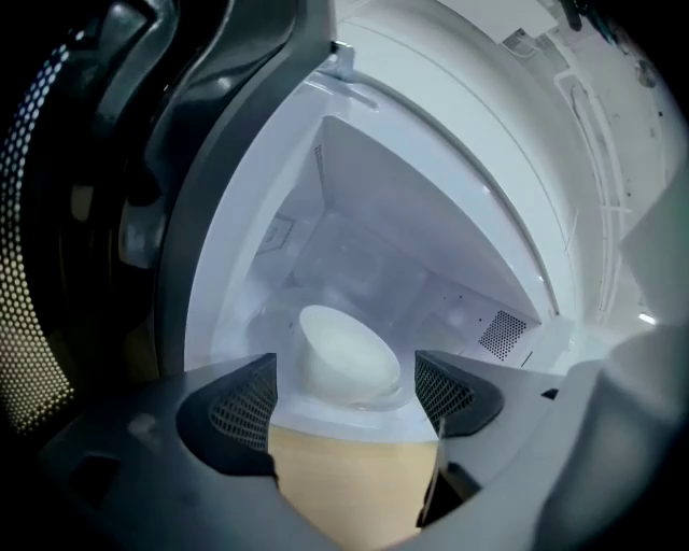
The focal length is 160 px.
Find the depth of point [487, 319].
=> 18.6 cm
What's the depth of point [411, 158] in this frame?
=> 6.8 cm
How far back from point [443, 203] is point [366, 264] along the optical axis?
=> 25.9 cm
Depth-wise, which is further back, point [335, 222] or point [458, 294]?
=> point [335, 222]
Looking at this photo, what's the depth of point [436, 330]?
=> 26.1 cm
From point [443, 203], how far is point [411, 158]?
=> 3.5 cm
